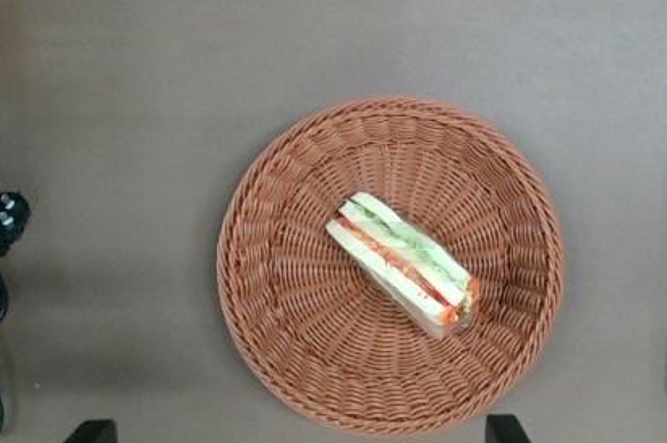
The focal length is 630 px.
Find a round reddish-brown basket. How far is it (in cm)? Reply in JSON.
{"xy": [321, 337], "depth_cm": 57.9}
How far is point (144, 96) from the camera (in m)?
0.56
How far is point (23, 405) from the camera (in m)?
0.59
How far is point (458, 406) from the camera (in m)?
0.55
